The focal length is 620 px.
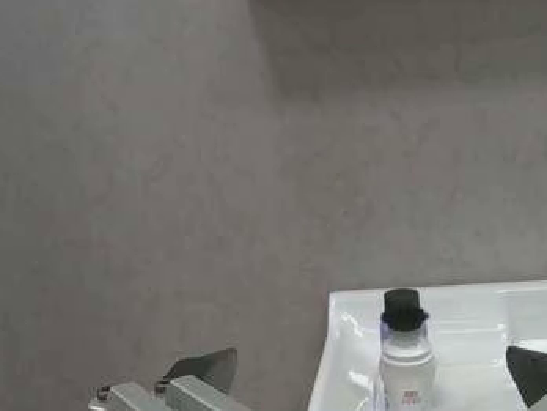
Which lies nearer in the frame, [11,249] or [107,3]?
[107,3]

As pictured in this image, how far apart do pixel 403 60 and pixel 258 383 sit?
17.95 inches

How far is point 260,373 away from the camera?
82.6 cm

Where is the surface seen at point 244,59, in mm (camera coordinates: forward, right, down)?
(747, -33, -173)

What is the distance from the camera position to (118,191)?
31.84 inches

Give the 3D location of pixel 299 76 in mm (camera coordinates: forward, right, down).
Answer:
(739, 32, -152)

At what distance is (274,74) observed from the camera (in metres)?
0.74

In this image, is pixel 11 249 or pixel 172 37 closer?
pixel 172 37

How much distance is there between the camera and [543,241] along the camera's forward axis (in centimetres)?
72.4

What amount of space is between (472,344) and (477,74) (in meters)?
0.31

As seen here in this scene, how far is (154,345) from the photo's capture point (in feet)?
2.77

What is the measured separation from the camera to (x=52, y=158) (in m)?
0.81

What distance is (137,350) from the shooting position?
851mm

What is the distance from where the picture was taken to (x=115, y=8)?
76.4cm

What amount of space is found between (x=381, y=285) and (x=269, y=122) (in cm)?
24.5

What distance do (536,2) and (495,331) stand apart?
0.38 metres

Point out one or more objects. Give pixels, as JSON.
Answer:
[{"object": "dark cap", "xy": [403, 309]}]

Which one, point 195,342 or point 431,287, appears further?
point 195,342
